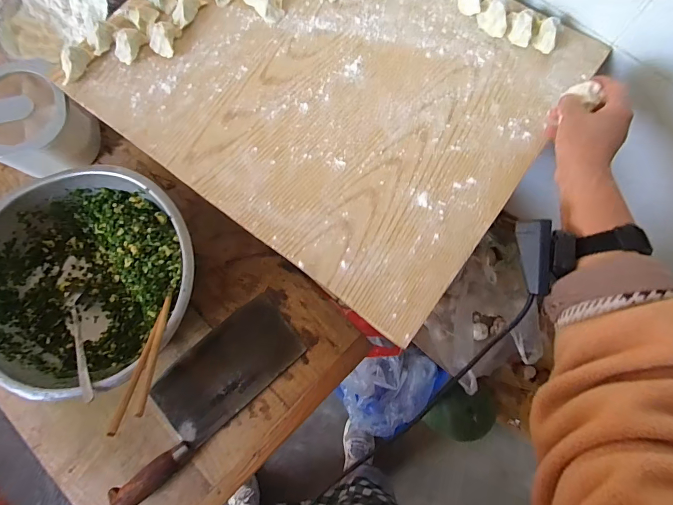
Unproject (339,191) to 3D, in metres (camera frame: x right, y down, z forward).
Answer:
(0.003, -0.072, 0.445)

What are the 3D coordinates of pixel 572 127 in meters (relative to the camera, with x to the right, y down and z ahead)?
(0.235, -0.124, 0.382)

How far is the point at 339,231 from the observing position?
1.404ft

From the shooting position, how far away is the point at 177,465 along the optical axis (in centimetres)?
45.6

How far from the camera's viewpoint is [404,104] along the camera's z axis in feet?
1.58

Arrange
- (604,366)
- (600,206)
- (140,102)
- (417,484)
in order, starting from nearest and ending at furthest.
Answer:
(604,366) < (600,206) < (140,102) < (417,484)

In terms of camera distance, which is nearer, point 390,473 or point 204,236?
point 204,236

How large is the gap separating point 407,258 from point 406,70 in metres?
0.26

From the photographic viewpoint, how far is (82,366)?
41.8 centimetres

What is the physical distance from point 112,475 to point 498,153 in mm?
633

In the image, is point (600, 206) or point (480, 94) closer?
point (600, 206)

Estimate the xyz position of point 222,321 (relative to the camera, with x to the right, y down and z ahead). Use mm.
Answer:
(-157, 94, 507)

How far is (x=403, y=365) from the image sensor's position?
1008 mm

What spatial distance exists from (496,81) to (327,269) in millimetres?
330

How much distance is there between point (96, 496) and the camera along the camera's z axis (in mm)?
471

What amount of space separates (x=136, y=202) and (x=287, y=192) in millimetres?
207

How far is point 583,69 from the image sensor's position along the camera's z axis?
19.48 inches

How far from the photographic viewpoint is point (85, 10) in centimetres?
62.1

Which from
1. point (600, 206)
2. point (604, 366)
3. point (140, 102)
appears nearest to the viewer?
point (604, 366)

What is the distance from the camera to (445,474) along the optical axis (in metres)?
1.14

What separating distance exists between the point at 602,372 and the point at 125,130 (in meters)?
0.55

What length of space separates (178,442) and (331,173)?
39.3 centimetres

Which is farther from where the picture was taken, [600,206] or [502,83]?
[502,83]
